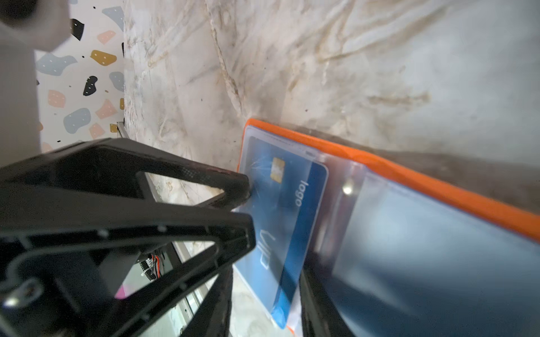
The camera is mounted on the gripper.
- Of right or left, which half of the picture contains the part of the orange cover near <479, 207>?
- Right
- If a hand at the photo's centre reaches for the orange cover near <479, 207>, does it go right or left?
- Right
